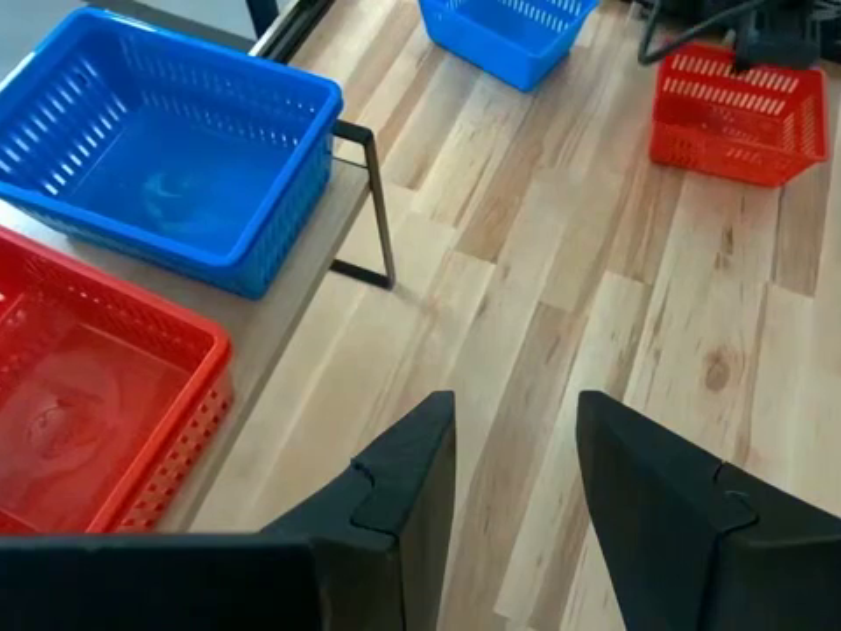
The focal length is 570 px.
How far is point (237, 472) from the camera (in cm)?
40.5
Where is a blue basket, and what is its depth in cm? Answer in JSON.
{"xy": [148, 137], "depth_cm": 32.7}
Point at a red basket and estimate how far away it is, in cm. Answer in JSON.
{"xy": [740, 125], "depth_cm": 55.9}
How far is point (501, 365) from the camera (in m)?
0.447
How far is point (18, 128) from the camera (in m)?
0.279
